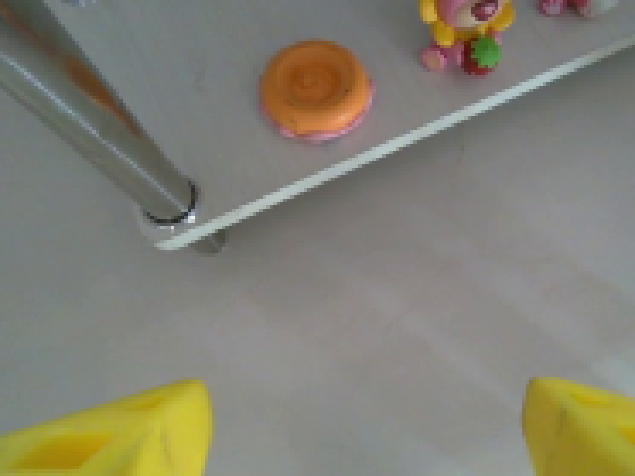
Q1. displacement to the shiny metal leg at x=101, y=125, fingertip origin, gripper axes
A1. Left by 3.5 in, up by 1.6 in, forward by 3.2 in.

